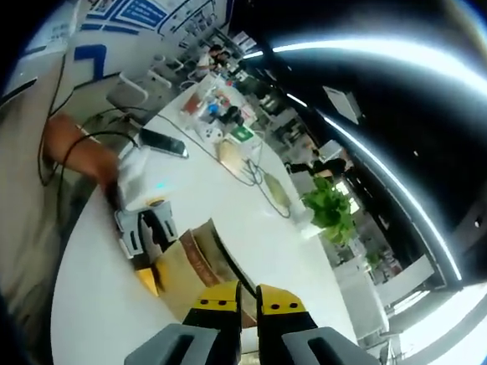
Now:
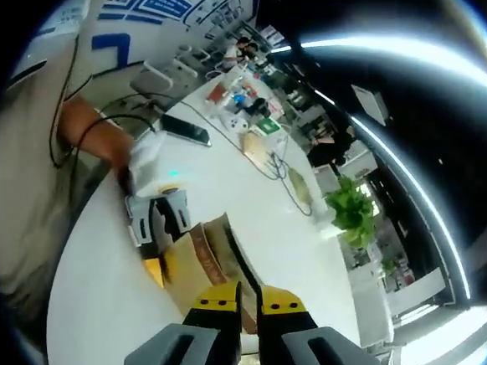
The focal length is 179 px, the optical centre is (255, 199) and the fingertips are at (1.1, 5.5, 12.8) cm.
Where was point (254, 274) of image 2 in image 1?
[245, 275]
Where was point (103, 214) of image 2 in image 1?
[93, 229]
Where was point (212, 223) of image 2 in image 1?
[200, 229]
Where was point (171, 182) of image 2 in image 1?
[157, 194]
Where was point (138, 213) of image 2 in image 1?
[128, 226]
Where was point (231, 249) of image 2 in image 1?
[220, 251]
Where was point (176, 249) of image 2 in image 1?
[166, 257]
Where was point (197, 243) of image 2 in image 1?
[187, 248]
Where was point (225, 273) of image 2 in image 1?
[216, 272]
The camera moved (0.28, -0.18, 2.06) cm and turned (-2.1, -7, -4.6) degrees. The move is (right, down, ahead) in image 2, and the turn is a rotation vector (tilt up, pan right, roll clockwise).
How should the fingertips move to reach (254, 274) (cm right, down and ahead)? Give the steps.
Match in image 1: (245, 275)
Lens distortion: small
With the camera's turn undone = (245, 275) rotated by (2.1, 7, 4.6) degrees = (261, 267)
Disparity in x = 261 - 254 = 7 px, too small to triangulate
Estimated depth ≈ 13.9 cm
Right of the camera ≈ -0.1 cm
Down from the camera ≈ 6.3 cm
Offset = (right, down, depth) - fingertips = (-0.1, 6.3, 13.9) - (1.1, 5.5, 12.8) = (-1.2, 0.8, 1.1) cm
Between the fingers? maybe
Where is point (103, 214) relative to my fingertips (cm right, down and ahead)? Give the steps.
Match in image 1: (93, 229)
Lens distortion: too large to triangulate
Estimated depth ≈ 19.3 cm
Right of the camera ≈ -22.6 cm
Down from the camera ≈ 2.3 cm
Offset = (right, down, depth) - fingertips = (-22.6, 2.3, 19.3) - (1.1, 5.5, 12.8) = (-23.7, -3.2, 6.5) cm
Between the fingers? no
